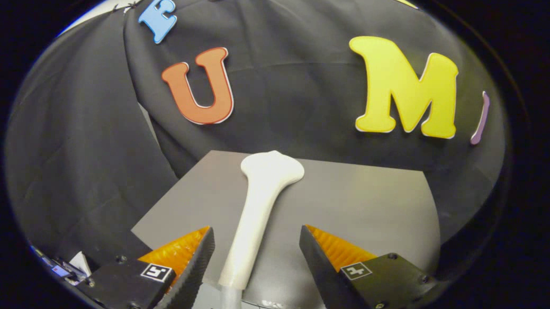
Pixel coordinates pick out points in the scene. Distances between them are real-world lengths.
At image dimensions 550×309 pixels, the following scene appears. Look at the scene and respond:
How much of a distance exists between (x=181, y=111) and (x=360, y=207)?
0.578 metres

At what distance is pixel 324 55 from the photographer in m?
0.312

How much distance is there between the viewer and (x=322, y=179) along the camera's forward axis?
25.1 cm

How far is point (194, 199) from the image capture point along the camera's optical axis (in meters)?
0.237

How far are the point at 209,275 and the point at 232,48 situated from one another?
52.0 cm

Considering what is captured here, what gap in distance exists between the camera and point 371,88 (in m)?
0.307

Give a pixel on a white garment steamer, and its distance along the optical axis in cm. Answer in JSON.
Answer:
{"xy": [258, 210], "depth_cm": 18.0}

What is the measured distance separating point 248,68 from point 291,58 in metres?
0.113

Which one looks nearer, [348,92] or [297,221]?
[297,221]

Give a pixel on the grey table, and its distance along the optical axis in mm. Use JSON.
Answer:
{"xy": [370, 202], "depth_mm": 197}

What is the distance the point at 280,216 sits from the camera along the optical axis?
0.203 m

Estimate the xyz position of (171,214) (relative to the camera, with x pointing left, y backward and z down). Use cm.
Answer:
(15.6, -21.0, 10.5)

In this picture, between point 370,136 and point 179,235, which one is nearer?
point 179,235

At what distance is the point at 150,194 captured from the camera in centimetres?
55.4

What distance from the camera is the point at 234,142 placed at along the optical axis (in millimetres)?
530

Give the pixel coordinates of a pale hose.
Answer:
[232, 308]

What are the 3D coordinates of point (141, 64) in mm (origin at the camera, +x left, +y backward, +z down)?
(462, -377, -386)

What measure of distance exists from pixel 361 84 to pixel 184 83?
1.620 feet

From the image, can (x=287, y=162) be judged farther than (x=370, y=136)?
No

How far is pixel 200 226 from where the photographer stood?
191 millimetres
